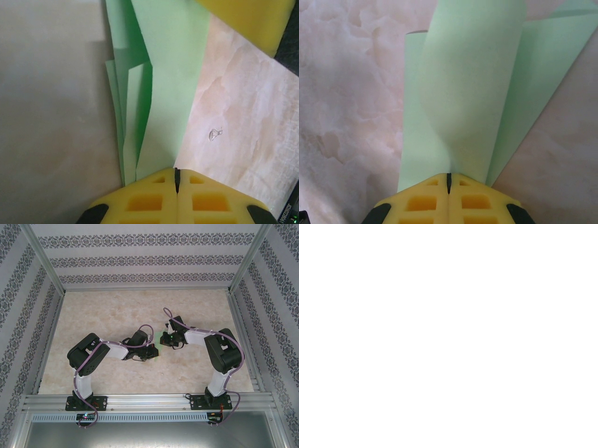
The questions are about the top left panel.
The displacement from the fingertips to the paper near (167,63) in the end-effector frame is 0.3 cm to the left, 4.9 cm up and 0.6 cm forward.
